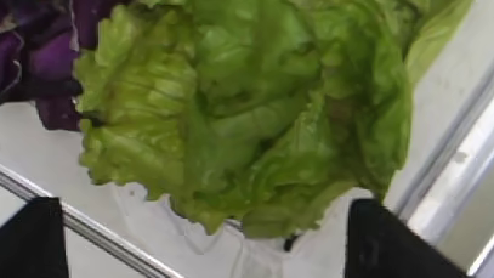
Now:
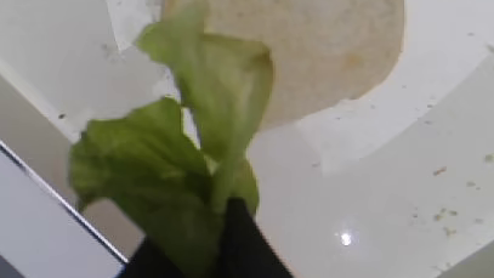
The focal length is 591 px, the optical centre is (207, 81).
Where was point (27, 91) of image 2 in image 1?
out of view
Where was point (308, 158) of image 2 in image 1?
out of view
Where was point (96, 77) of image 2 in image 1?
out of view
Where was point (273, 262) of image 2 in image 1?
on the gripper
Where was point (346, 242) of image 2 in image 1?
out of view
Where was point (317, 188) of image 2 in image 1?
out of view
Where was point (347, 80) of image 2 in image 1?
out of view
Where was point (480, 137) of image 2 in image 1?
out of view
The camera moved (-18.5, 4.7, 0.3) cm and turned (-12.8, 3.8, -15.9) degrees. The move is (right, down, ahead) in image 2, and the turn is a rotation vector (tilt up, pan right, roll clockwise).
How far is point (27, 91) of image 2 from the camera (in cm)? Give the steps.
In image 1: out of view, so can't triangulate
Estimated depth ≈ 25.3 cm
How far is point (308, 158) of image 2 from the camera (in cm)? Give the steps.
In image 1: out of view, so can't triangulate
Estimated depth ≈ 25.0 cm
